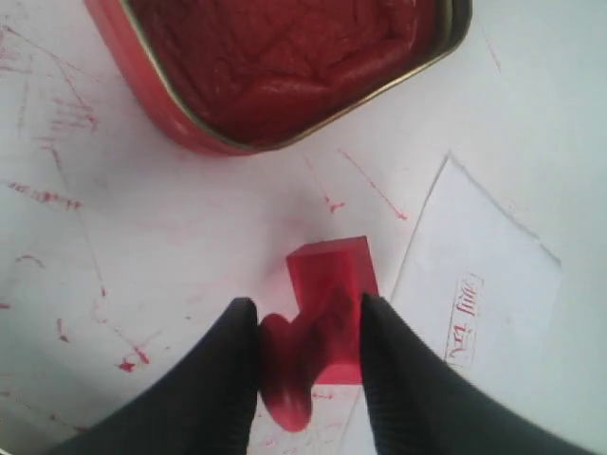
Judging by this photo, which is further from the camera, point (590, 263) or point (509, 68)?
point (590, 263)

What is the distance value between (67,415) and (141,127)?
0.241ft

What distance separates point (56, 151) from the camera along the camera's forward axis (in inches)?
4.48

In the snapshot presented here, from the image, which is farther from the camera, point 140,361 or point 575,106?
point 575,106

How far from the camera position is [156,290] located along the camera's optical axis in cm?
12.7

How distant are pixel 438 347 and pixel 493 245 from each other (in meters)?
0.058

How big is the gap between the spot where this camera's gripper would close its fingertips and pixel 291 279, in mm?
32

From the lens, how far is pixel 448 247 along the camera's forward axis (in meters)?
0.199

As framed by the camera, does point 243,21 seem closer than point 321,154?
Yes

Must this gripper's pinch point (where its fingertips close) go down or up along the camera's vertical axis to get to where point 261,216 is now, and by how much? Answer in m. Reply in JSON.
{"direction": "up", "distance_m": 0.029}

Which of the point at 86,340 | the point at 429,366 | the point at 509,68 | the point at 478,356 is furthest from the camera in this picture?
the point at 509,68

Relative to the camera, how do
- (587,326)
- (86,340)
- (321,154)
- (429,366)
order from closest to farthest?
(429,366)
(86,340)
(321,154)
(587,326)

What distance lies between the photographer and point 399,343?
3.57 inches

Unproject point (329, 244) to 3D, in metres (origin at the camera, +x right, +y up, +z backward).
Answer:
(0.009, -0.012, -0.153)

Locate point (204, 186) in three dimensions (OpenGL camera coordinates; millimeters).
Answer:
(-28, 6, -136)

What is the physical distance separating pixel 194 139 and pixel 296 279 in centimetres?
5.5

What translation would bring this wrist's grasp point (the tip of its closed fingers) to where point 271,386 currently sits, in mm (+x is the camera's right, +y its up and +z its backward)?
(-8, -9, 14)

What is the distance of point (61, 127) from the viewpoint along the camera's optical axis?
0.115 meters

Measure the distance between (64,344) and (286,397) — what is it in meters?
0.055

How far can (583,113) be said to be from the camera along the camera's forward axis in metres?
0.280

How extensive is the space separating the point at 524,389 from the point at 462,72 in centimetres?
15.2

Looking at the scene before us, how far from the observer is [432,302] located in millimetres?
191

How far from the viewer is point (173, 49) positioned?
0.399ft

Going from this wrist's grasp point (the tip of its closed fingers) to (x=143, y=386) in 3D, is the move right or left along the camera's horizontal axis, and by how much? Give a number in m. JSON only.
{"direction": "left", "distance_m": 0.043}

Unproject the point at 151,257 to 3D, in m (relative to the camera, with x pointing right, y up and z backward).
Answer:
(-0.040, -0.014, -0.126)

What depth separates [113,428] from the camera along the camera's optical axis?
0.065 metres

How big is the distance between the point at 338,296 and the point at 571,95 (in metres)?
0.221
